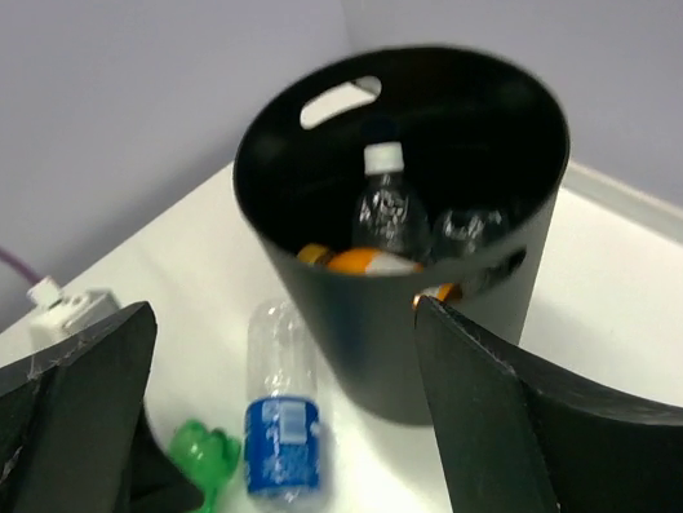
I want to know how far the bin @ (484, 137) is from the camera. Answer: 36 centimeters.
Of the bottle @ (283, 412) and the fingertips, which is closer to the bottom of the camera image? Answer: The bottle @ (283, 412).
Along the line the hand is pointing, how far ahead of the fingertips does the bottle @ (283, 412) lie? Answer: 8 centimeters.
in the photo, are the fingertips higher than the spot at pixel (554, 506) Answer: Yes.
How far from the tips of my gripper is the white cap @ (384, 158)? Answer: 27 centimeters.
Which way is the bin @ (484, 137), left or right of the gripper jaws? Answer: Right.
